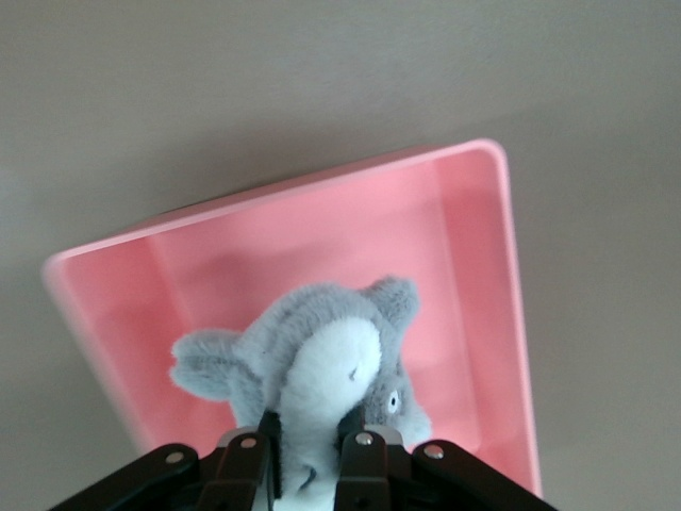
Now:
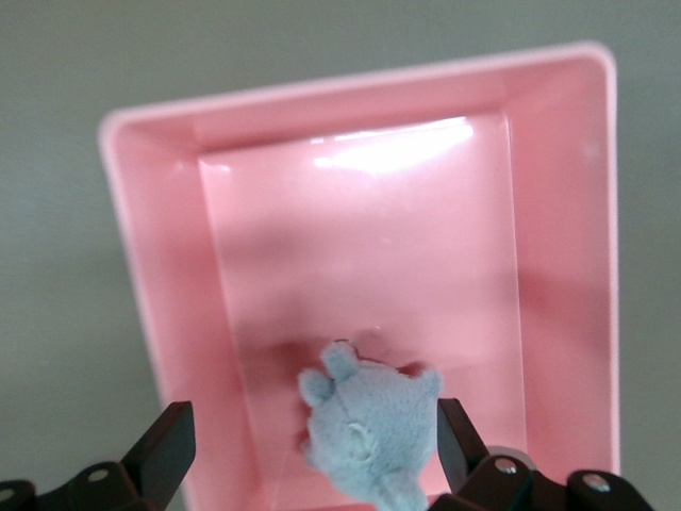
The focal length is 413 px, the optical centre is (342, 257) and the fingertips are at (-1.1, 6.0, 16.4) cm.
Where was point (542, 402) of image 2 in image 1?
[482, 389]
